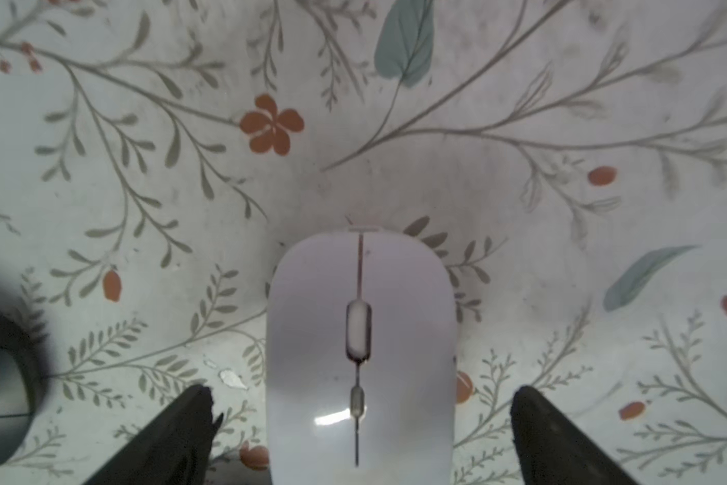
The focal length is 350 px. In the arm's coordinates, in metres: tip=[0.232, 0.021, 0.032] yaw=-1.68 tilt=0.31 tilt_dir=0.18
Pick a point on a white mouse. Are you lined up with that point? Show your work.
White mouse: pixel (361, 337)
Where the gripper would land: (364, 410)
Error right in the picture ≈ -0.001 m
Error up in the picture ≈ 0.019 m
Picture right, in the arm's axes = (cos(yaw), sin(yaw)) = (cos(-1.68), sin(-1.68)) = (-0.109, -0.994)
Picture up, in the arm's axes = (-sin(yaw), cos(yaw)) = (0.994, -0.109)
Move = error right × picture right + error up × picture up = -0.001 × (-0.109, -0.994) + 0.019 × (0.994, -0.109) = (0.019, -0.001) m
Target = tip + move = (0.232, 0.021) + (0.019, -0.001) = (0.251, 0.020) m
Length of the move = √(0.019² + (-0.001)²) = 0.019 m
Lined up (within 0.02 m)? 0.019 < 0.02, so yes
